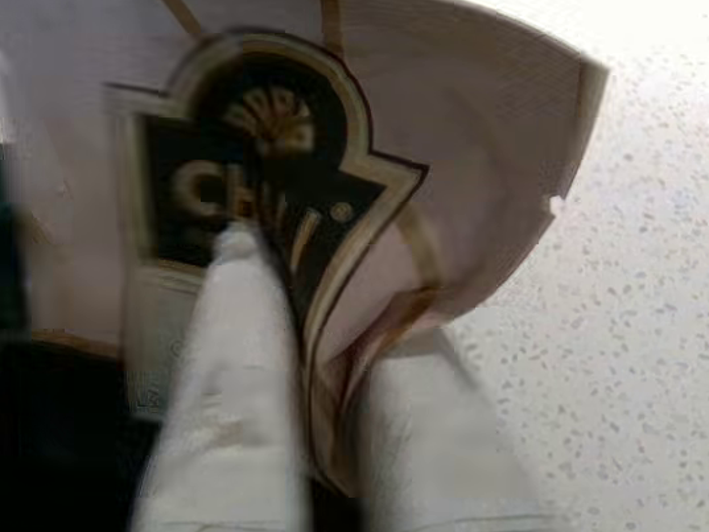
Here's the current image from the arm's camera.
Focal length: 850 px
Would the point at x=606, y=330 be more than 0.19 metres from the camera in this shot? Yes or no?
Yes.

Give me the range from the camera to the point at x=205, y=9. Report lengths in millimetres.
Approximately 104 millimetres.

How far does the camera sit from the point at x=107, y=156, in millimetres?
Approximately 114 millimetres.

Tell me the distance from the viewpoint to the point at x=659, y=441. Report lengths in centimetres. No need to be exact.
Approximately 28 centimetres.

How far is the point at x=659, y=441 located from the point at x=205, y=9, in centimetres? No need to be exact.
Approximately 23 centimetres.

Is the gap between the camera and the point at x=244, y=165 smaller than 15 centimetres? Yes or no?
Yes.

